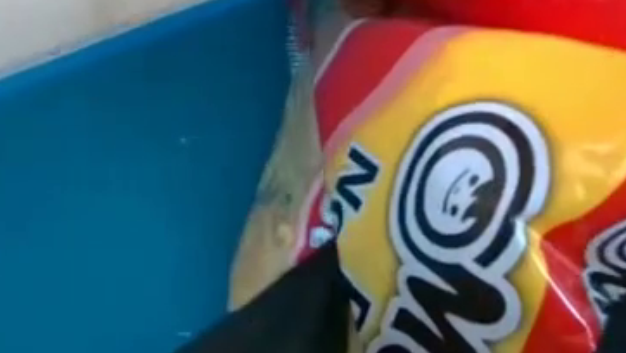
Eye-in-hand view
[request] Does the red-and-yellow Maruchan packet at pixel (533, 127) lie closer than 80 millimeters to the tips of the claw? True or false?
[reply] True.
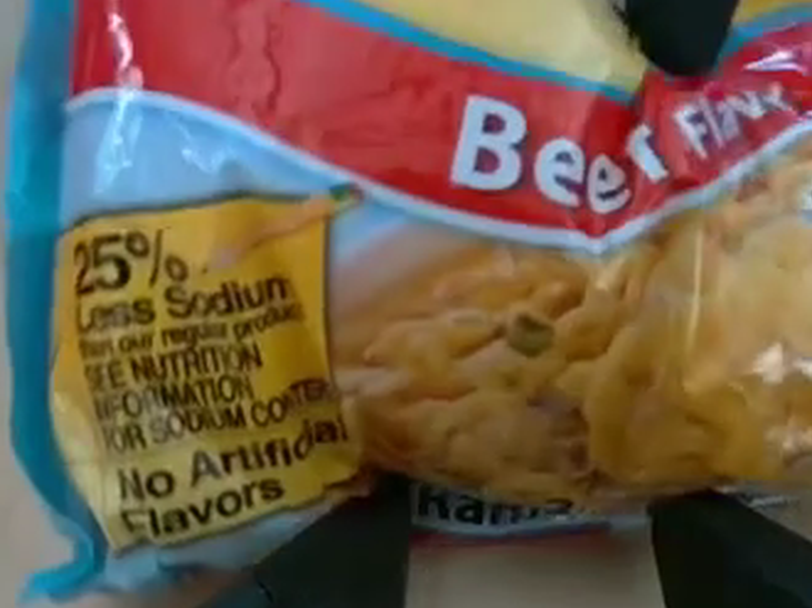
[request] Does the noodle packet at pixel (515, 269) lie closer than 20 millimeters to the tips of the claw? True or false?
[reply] False.
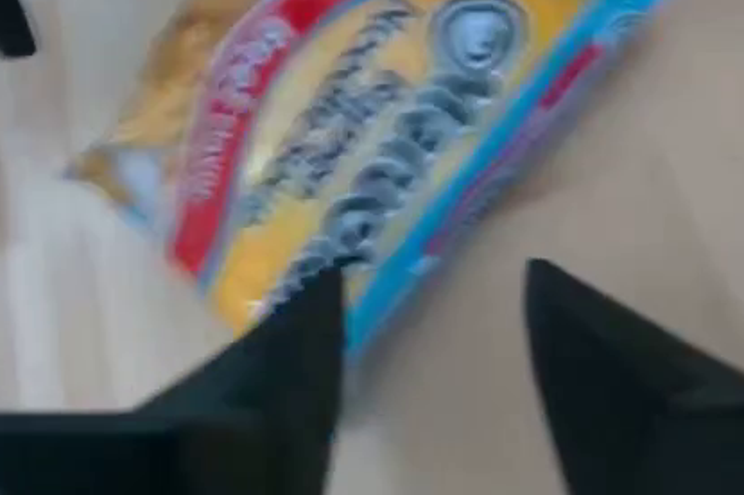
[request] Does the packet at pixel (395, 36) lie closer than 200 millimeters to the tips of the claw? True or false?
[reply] True.
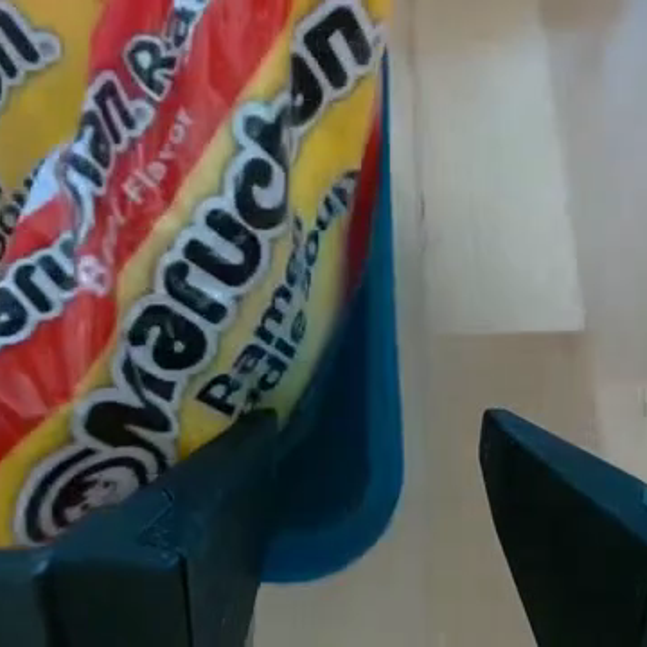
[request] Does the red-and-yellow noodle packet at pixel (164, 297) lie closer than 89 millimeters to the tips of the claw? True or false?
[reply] True.
